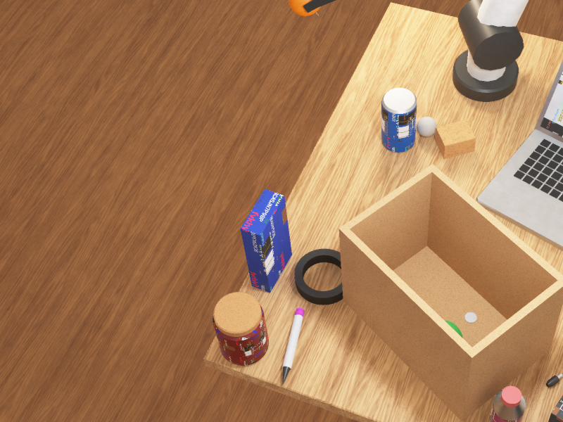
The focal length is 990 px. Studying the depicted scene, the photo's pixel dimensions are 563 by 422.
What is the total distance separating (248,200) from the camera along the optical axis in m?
2.883

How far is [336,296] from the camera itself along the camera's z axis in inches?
68.12

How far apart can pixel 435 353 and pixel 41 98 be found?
6.687 feet

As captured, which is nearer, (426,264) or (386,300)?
(386,300)

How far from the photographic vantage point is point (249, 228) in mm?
1633

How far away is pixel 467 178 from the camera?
6.178 feet

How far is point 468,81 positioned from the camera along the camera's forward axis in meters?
1.984

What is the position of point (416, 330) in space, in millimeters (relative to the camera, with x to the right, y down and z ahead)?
(210, 185, 1535)

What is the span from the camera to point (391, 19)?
7.076 feet

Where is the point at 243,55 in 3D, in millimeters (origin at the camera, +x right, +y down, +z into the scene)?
(-123, -511, 3237)

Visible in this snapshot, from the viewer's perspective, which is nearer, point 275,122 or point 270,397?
point 270,397

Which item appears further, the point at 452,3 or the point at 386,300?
the point at 452,3

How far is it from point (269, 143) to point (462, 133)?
1172 millimetres

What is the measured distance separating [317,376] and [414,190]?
1.156 feet

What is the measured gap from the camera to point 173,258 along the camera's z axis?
278.3 cm

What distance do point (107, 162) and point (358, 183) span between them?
1.308 m

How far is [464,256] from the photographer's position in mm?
1696
